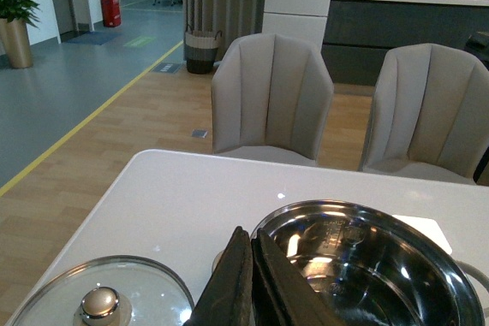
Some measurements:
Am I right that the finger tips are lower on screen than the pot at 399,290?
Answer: no
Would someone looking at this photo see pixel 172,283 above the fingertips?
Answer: no
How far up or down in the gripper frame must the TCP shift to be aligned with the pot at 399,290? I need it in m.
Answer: 0.274 down
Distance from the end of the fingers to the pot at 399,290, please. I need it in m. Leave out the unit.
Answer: 0.407
